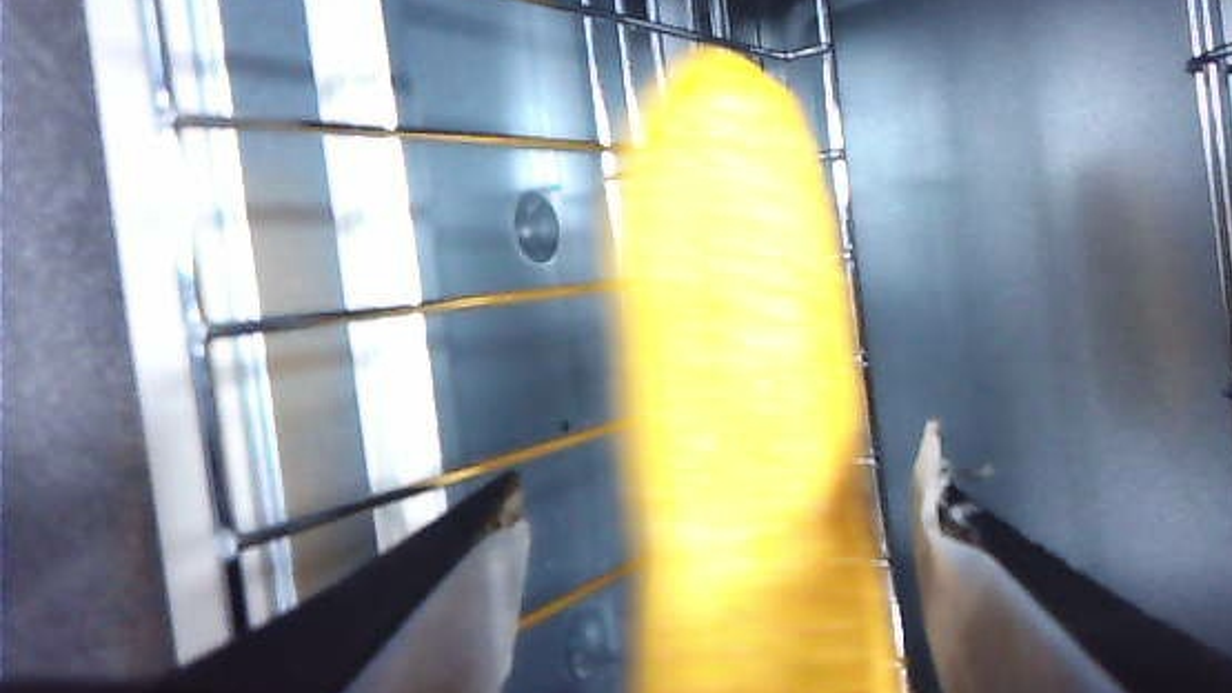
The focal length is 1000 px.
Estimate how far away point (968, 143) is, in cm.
33.3
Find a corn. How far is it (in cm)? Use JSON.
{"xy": [746, 443], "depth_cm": 16.8}
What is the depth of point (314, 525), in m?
0.193
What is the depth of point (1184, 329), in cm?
30.7
